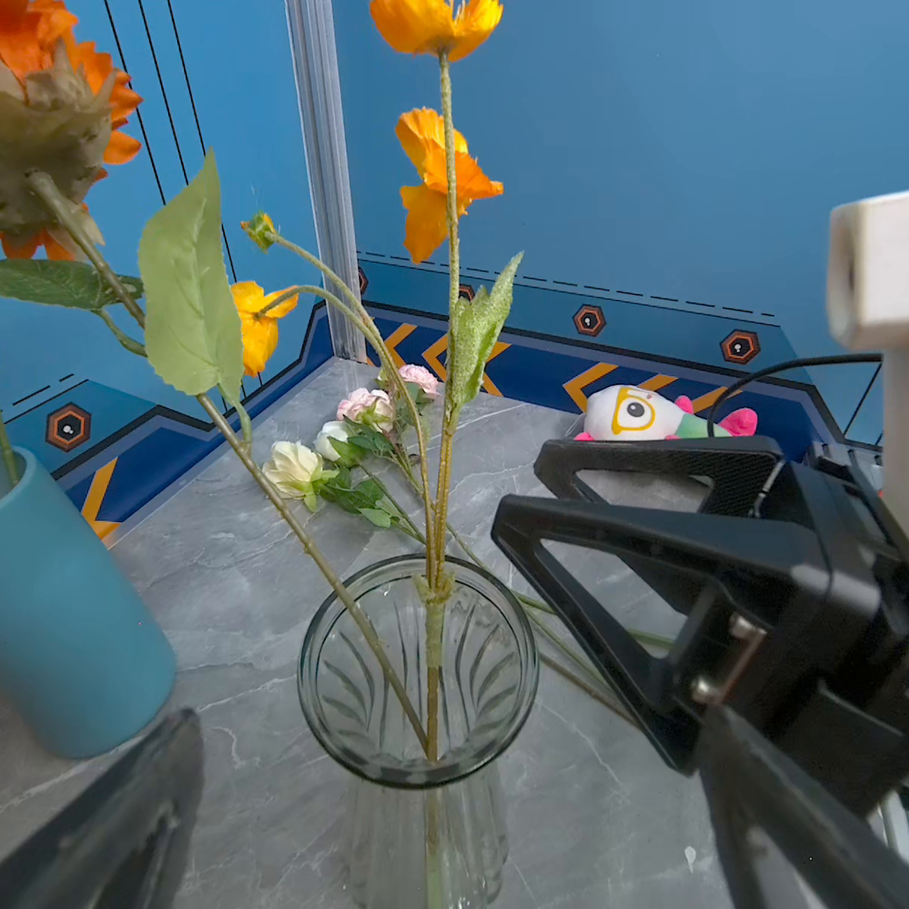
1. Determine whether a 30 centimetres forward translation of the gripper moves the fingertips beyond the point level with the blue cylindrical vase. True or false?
True.
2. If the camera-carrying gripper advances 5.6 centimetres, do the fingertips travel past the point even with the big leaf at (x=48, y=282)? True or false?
False.
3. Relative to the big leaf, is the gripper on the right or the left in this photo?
Right.
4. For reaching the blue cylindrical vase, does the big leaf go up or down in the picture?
Down.
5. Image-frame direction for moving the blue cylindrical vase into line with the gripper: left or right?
Right.
